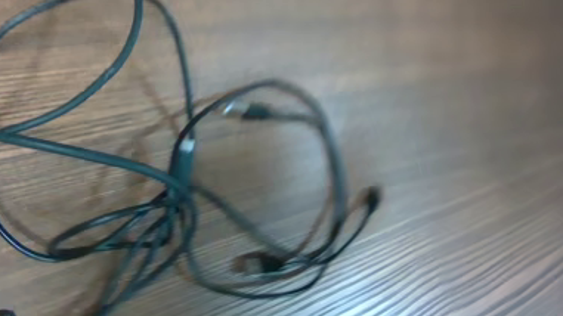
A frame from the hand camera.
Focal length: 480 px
How much distance separates the camera from pixel (95, 65)? Measure in metres. A rough figure will do. Just the number. 0.26
What's the distance between pixel (115, 21) and pixel (95, 65)? Measure in metres. A rough figure will do. Just the number. 0.03
Depth estimate for pixel (27, 86), please. Measure in metres. A rough figure will do. Just the number. 0.23
Pixel (166, 101) — depth? Measure in metres. A rough figure will do. Just the number. 0.28
Judging from the image, how far is pixel (356, 237) from pixel (145, 222)? Measure in metres. A rough figure will do. Just the number. 0.18
Depth of pixel (145, 222) from the viewer? Measure in metres. A rough figure will do. Just the number. 0.27
